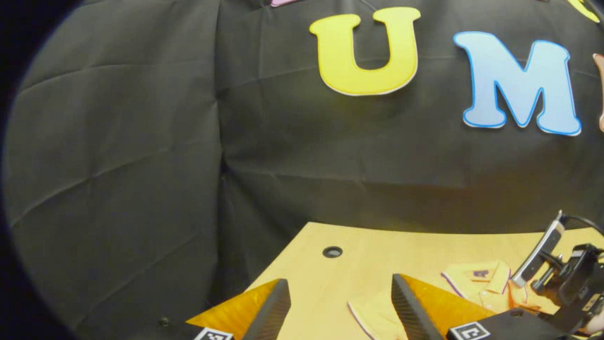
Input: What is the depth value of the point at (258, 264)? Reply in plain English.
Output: I'd say 102.5 cm.
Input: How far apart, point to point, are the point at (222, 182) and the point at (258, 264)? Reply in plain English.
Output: I get 48.1 cm.
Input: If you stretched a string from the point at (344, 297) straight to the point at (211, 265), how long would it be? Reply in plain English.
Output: Estimated: 66.9 cm.
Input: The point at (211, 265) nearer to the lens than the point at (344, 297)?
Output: No.
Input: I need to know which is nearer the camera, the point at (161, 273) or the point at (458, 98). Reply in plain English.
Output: The point at (458, 98) sits closer.
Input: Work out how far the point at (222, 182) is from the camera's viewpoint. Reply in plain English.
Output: Its depth is about 98.9 cm.
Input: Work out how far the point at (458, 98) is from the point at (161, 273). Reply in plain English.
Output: About 118.8 cm apart.
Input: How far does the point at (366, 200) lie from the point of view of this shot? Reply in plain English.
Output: 67.9 cm or so.
